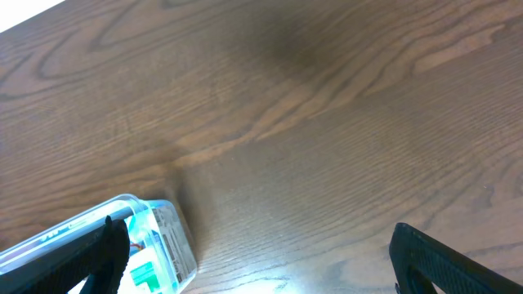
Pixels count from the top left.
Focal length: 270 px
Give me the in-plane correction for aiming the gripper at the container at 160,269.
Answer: 11.0 centimeters left / 17.4 centimeters down.
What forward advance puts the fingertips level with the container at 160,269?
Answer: 13.6 centimeters.
